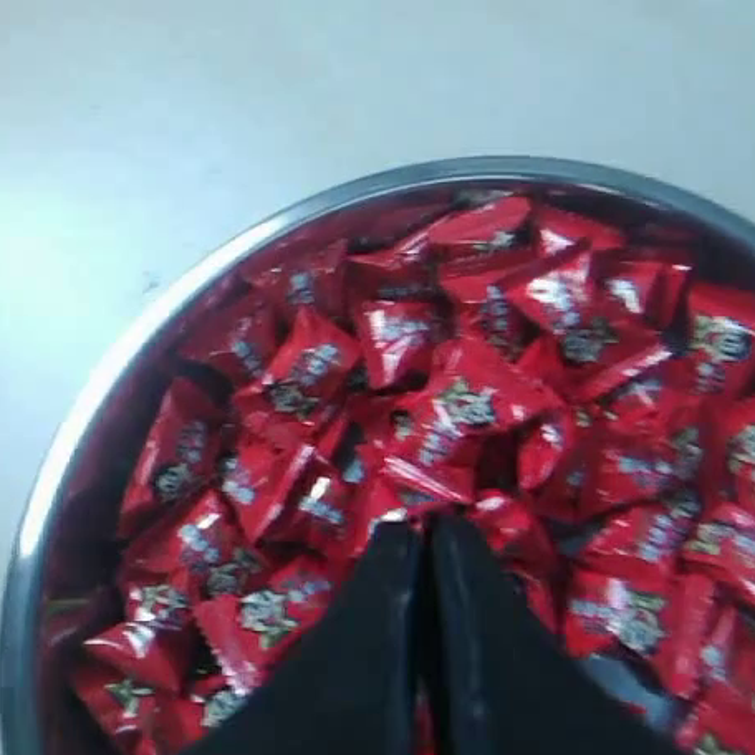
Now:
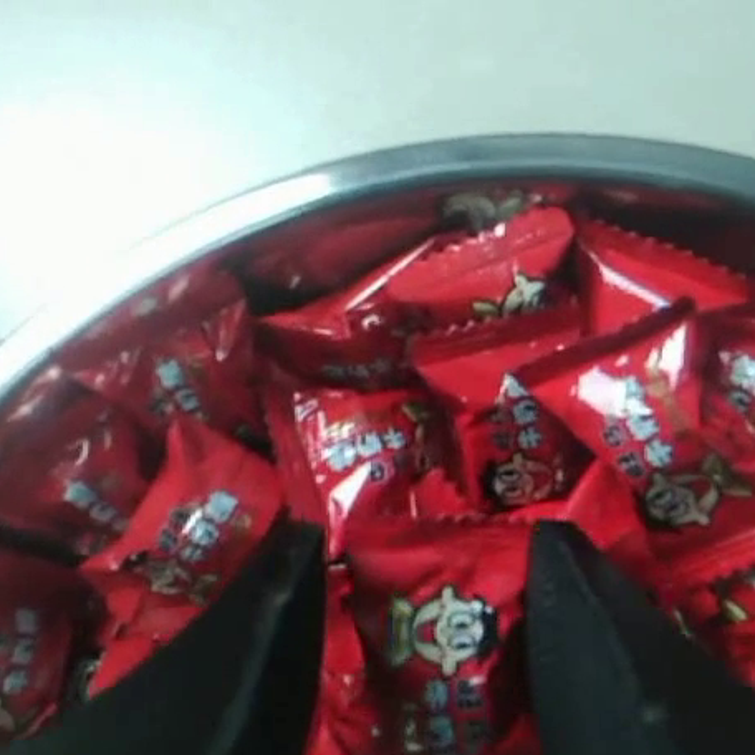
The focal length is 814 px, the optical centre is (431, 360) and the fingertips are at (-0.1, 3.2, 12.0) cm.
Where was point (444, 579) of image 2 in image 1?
[455, 381]
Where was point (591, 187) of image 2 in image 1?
[539, 185]
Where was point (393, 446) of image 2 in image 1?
[422, 329]
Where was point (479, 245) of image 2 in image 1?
[477, 215]
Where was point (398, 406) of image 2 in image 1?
[424, 310]
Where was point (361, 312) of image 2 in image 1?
[406, 254]
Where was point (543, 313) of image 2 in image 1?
[512, 252]
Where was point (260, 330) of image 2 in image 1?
[349, 263]
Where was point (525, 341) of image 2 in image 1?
[501, 268]
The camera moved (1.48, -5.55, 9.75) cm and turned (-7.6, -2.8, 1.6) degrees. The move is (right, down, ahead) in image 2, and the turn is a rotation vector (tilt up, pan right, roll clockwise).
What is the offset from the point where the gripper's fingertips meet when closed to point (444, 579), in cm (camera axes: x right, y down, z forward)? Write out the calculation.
Match in image 1: (455, 381)
Lens distortion: small
Without the rotation = (455, 381) rotated by (7.6, 2.8, -1.6) degrees = (494, 271)
Parallax in y = 271 - 579 = -308 px
Pixels from centre = 271 - 360 = -89 px
Depth = (focal length * move down - pixels from centre * move ahead) / parallax = (814 * (-5.55) - (-89) * 9.75) / (-308) = (-4517.7 - (-867.75)) / (-308) = -3649.95 / (-308) = 11.9 cm
Right of the camera = (x - centre x) * depth / focal length = (444 - 431) * 11.9 / 814 = 0.2 cm
Down from the camera = (y - centre y) * depth / focal length = (579 - 360) * 11.9 / 814 = 3.2 cm
From the fingertips = (right, down, depth) - fingertips = (0.2, 3.2, 11.9) - (-0.1, 3.2, 12.0) = (0.3, 0.0, -0.1) cm
Between the fingers? yes
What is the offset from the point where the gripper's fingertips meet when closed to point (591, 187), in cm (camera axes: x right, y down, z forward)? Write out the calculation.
Match in image 1: (539, 185)
Lens distortion: small
Without the rotation = (539, 185) rotated by (7.6, 2.8, -1.6) degrees = (578, 62)
Parallax in y = 62 - 187 = -125 px
Pixels from centre = 62 - 360 = -298 px
Depth = (focal length * move down - pixels from centre * move ahead) / parallax = (814 * (-5.55) - (-298) * 9.75) / (-125) = (-4517.7 - (-2905.5)) / (-125) = -1612.2 / (-125) = 12.9 cm
Right of the camera = (x - centre x) * depth / focal length = (591 - 431) * 12.9 / 814 = 2.5 cm
Down from the camera = (y - centre y) * depth / focal length = (187 - 360) * 12.9 / 814 = -2.7 cm
From the fingertips = (right, down, depth) - fingertips = (2.5, -2.7, 12.9) - (-0.1, 3.2, 12.0) = (2.6, -5.9, 0.9) cm
Between the fingers? no
